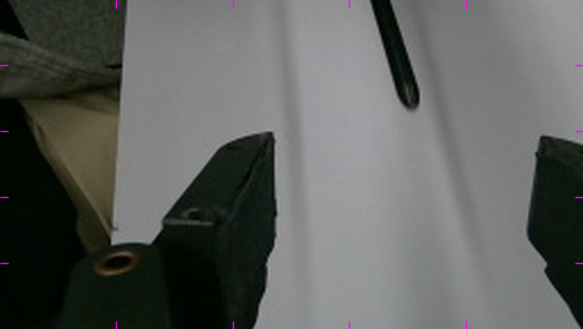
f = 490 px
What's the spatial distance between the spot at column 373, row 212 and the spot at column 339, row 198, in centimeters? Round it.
2 cm
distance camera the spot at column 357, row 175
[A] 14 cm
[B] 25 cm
[B]
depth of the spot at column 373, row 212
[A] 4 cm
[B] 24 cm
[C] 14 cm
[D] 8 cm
[B]
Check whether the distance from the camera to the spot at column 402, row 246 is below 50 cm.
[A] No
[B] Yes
[B]
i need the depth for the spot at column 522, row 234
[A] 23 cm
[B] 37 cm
[A]
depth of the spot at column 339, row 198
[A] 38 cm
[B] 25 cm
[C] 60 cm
[B]
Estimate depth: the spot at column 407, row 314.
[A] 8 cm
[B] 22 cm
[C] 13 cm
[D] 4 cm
[B]
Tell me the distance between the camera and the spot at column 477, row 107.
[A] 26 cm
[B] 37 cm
[A]
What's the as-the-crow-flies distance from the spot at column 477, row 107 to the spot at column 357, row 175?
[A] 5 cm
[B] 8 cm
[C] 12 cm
[B]
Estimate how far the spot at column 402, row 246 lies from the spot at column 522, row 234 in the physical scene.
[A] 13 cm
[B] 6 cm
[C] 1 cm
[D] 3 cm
[B]
